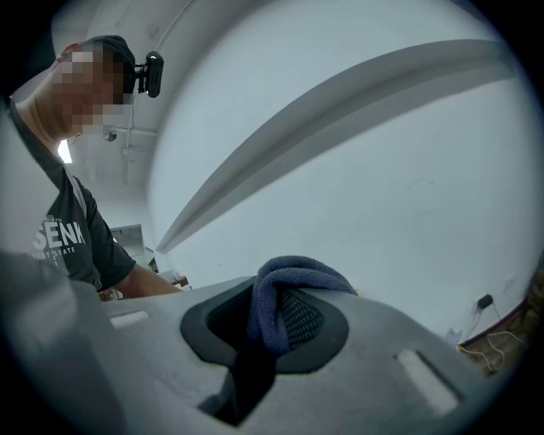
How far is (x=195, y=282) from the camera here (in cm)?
130.1

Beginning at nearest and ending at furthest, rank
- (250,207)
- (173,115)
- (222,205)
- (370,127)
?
(370,127)
(250,207)
(222,205)
(173,115)

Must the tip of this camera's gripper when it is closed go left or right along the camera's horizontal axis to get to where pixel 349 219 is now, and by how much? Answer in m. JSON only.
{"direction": "right", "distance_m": 0.305}

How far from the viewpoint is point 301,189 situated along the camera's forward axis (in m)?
0.528

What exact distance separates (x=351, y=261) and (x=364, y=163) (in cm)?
37.4

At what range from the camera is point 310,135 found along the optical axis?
0.474 m

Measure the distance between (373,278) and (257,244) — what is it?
57.3 centimetres

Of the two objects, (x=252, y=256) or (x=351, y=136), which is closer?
(x=351, y=136)

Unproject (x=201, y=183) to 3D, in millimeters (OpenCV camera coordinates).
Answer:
(-381, -174, 659)

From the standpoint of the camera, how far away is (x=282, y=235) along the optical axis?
0.602 metres

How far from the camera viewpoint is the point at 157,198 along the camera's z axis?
1.345 meters

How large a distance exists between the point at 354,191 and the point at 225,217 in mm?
729

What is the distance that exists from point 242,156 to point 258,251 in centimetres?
50.0

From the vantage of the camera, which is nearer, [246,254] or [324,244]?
[324,244]

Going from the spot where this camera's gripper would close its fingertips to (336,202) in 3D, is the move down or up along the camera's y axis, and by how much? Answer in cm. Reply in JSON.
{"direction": "up", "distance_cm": 9.7}

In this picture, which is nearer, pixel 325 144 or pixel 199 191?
pixel 325 144

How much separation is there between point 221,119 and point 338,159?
1.903 feet

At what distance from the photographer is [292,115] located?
40.8cm

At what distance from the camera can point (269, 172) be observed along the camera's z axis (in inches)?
23.63

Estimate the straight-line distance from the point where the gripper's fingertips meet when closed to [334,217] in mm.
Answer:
444

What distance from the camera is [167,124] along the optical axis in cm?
108.5

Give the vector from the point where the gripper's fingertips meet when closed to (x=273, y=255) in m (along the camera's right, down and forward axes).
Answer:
(0.023, 0.160, 0.540)

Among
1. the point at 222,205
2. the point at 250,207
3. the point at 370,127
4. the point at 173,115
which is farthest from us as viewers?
the point at 173,115

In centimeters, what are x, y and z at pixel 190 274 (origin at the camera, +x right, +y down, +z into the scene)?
(-97.5, 74.7, 135.1)

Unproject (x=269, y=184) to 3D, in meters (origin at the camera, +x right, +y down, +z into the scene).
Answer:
(-0.005, -0.143, 0.612)

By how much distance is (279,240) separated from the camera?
61.7cm

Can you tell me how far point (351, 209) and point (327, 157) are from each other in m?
0.218
